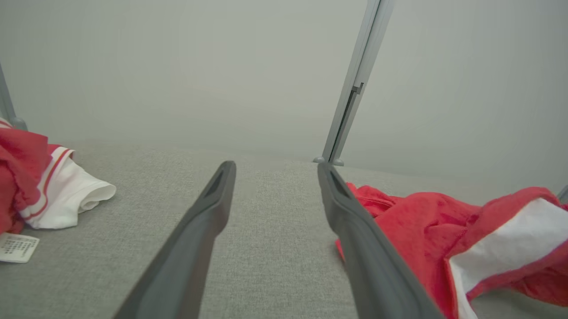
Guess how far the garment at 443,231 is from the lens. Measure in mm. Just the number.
222
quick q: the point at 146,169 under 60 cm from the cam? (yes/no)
yes
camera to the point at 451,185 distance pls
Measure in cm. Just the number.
46.6
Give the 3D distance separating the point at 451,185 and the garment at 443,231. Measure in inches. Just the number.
12.4
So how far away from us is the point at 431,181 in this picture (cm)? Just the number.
45.9
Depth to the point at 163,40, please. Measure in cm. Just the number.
54.4
